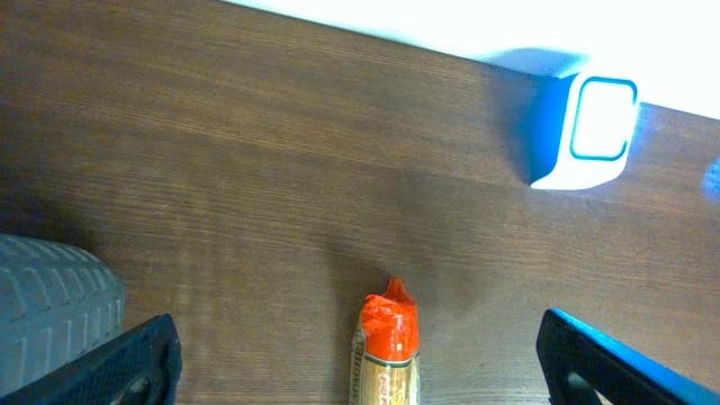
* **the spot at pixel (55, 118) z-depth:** 346mm
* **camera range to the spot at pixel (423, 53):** 441mm
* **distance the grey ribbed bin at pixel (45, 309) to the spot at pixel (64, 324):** 24mm
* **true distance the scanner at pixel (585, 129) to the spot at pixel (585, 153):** 25mm
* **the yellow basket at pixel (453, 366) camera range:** not found
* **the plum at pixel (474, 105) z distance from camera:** plum not found
